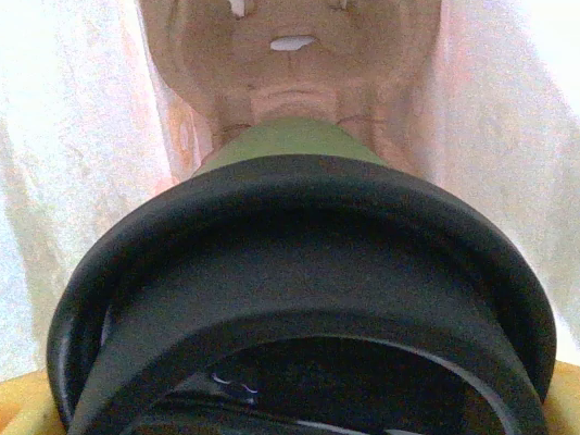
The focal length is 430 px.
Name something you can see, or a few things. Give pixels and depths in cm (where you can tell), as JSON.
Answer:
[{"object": "black lid", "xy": [303, 234], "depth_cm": 5.9}, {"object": "green cup", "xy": [281, 141]}, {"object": "white bag walls", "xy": [42, 114]}, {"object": "brown pulp carrier tray", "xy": [287, 27]}]

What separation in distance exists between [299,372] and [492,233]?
0.036 meters

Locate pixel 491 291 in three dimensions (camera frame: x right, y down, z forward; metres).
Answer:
(0.033, 0.012, 0.069)

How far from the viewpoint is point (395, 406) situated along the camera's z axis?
2.72 inches

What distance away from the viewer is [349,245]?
57mm

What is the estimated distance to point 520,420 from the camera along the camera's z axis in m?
0.061

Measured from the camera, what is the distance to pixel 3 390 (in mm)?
74

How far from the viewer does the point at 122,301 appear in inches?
2.60

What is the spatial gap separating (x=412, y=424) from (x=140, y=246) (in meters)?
0.053

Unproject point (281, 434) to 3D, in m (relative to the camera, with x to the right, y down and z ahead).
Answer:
(-0.001, 0.035, 0.069)

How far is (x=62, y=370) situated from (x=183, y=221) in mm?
35

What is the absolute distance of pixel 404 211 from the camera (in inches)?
2.37

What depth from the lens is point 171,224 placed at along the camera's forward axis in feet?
0.199

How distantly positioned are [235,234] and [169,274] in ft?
0.036

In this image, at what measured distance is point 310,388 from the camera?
67mm
